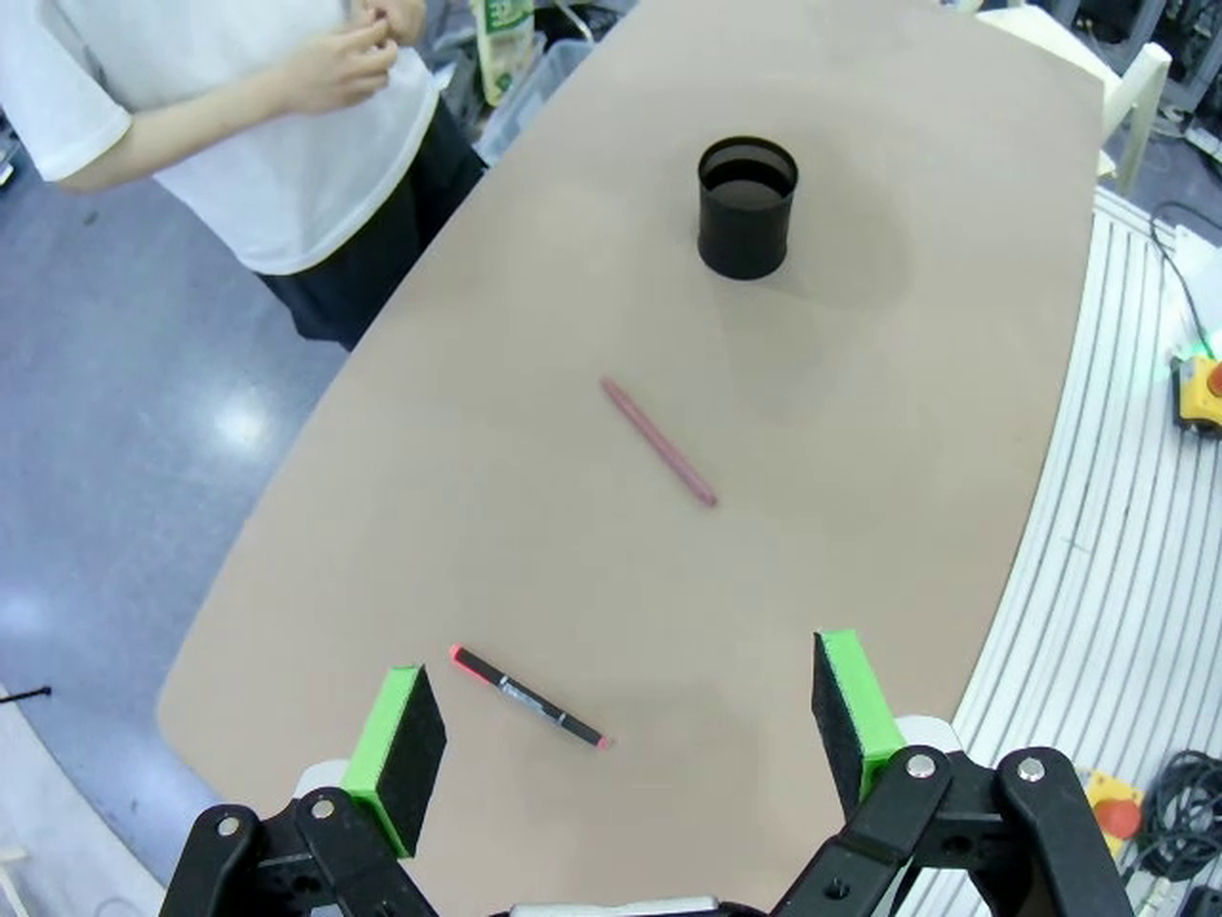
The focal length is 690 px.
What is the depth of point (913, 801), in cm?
9.4
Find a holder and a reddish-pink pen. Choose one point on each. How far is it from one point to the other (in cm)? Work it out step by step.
Holder: at (745, 203), depth ≈ 56.2 cm
Reddish-pink pen: at (659, 440), depth ≈ 55.8 cm
Gap in the image plane ≈ 22.1 cm
Depth gap = 56.2 - 55.8 = 0.4 cm
Straight-line distance = √(gap in the image plane² + depth gap²) = √(22.1² + 0.4²) = 22.1 cm
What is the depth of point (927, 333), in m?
0.564
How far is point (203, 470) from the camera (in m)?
1.726
